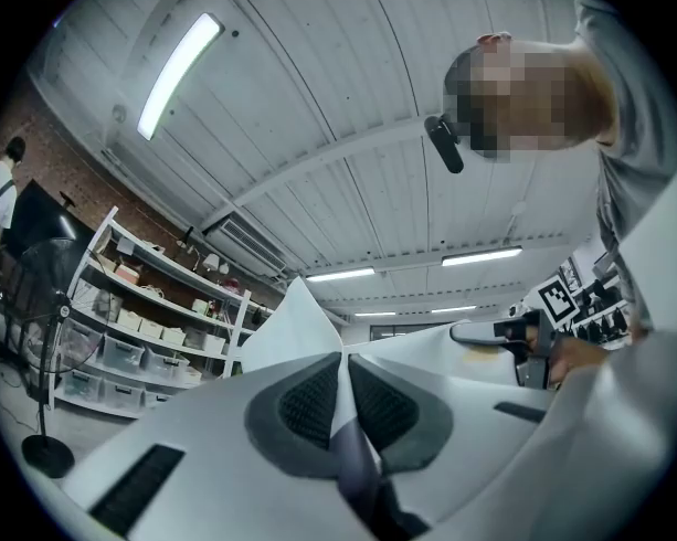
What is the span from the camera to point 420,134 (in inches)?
37.50

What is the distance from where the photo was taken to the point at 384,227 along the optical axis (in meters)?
2.170

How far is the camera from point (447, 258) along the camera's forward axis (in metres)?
1.986

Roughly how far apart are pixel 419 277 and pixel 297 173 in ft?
9.701

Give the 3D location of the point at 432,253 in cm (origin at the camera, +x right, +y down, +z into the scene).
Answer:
(149.1, -28.0, 243.1)

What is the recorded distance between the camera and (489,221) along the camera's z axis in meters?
1.713

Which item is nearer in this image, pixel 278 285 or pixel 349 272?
pixel 349 272

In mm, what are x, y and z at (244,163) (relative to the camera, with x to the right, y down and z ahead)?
(-998, -1139, 1473)

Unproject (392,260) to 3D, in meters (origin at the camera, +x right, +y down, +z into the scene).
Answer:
(0.895, -0.177, 2.671)

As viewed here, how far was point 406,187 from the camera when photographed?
1590mm

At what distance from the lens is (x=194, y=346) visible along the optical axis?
152.2 centimetres

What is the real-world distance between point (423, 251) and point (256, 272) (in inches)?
118.49

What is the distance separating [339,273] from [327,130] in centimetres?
191.0

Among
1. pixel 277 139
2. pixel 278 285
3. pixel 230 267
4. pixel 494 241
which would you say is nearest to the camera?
pixel 277 139

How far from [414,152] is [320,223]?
1410 millimetres

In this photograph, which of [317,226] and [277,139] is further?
[317,226]

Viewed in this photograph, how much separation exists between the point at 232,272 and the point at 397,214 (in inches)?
111.06

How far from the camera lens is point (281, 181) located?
1464mm

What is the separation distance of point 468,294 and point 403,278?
1.975 metres

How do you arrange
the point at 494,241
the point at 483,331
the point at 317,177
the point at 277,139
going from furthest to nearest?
the point at 494,241
the point at 317,177
the point at 277,139
the point at 483,331

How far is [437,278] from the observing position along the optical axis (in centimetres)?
321.2

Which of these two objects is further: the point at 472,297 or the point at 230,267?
the point at 472,297

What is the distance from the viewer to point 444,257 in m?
2.025
